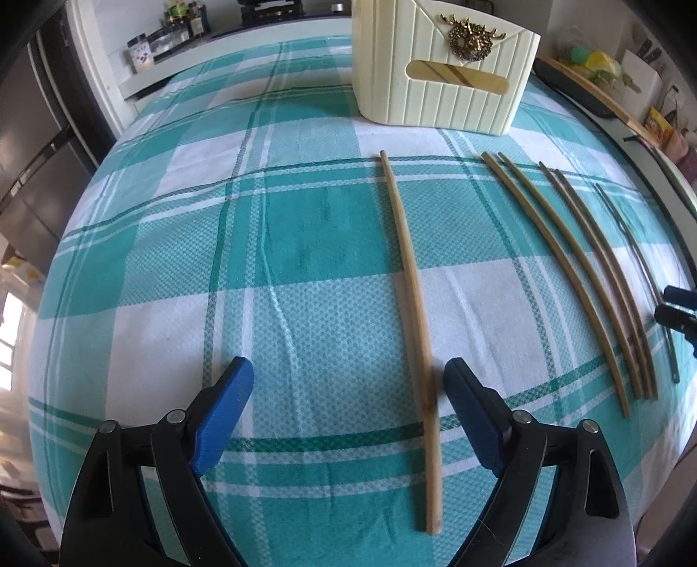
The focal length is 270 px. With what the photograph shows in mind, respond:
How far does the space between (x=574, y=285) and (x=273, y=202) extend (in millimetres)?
208

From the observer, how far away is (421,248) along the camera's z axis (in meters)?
0.14

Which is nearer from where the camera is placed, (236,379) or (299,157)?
(236,379)

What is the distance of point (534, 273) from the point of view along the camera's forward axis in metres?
0.14

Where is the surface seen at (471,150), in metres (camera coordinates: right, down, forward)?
(0.109, -0.119, 0.193)

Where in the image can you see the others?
[580,279]

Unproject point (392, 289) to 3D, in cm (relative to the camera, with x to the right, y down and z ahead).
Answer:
(2.3, 0.0, 13.4)

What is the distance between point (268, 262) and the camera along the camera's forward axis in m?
0.14

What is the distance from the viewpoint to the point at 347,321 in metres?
0.13

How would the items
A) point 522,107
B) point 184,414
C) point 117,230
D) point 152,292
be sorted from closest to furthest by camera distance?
point 184,414 → point 152,292 → point 117,230 → point 522,107

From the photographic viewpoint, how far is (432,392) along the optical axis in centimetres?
11.0

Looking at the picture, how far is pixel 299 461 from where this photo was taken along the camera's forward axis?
97mm

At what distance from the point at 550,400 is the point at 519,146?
237 millimetres

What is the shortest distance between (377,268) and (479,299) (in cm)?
5.7

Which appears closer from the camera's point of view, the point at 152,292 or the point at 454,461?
the point at 454,461

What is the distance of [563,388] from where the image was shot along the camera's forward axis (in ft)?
0.34

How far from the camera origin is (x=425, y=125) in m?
0.20

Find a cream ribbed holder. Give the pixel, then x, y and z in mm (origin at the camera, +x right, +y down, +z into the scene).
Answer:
[444, 83], at (82, -170, 164)

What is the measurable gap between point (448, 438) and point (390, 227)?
11.7 centimetres
